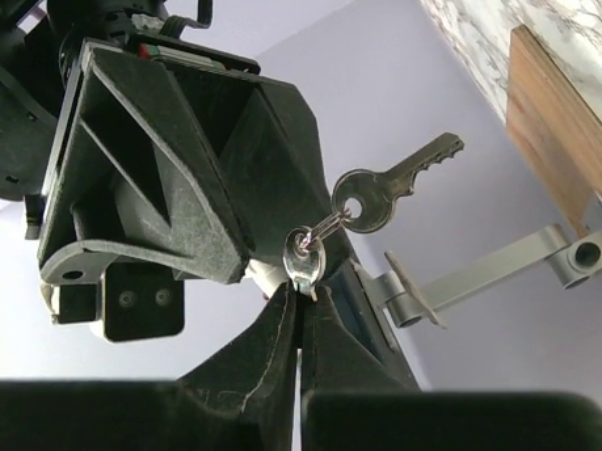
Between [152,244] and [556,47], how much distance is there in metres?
0.45

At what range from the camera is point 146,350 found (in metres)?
0.84

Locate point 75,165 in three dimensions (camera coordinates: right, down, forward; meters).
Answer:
(-0.075, -0.020, 0.175)

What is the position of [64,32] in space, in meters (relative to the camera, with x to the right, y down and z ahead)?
(-0.102, -0.084, 0.228)

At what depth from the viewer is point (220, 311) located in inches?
32.13

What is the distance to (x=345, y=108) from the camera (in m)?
0.85

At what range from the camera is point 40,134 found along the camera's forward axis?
248 millimetres

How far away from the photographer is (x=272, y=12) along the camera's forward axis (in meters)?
0.89

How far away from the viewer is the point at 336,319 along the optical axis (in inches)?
4.46

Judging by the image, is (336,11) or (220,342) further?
(336,11)

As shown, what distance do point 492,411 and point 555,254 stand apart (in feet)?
1.83

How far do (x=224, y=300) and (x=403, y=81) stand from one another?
45.6 centimetres

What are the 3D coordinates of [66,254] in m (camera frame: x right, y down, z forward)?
(-0.083, 0.011, 0.186)

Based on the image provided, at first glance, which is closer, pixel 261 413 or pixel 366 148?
pixel 261 413

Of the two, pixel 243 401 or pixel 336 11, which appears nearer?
pixel 243 401

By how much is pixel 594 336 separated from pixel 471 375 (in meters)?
0.16

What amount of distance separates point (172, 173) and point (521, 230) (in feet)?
2.12

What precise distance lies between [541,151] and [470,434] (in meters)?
0.64

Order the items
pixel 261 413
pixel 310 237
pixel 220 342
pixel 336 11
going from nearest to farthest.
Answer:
pixel 261 413, pixel 310 237, pixel 220 342, pixel 336 11

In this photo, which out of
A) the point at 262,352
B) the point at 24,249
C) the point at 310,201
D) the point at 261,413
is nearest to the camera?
the point at 261,413

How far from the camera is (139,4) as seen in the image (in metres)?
0.23

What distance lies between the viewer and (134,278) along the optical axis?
255 millimetres

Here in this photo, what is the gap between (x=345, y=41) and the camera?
899 millimetres
